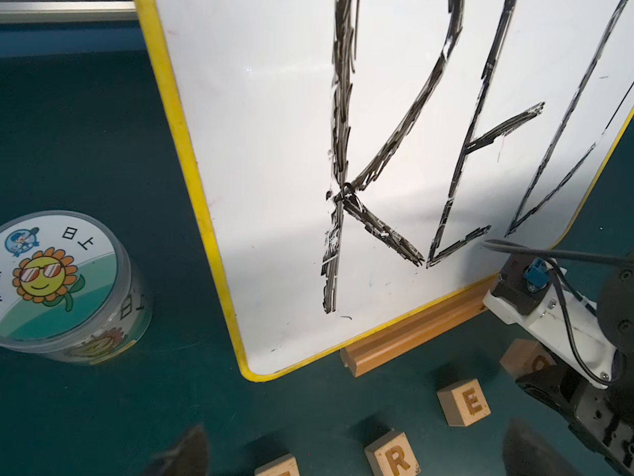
Input: How far off are the gripper fingertips from the round labelled jar @ column 50, row 284?
(a) 21.2 cm (b) 61.9 cm (c) 36.2 cm (d) 12.4 cm
Output: a
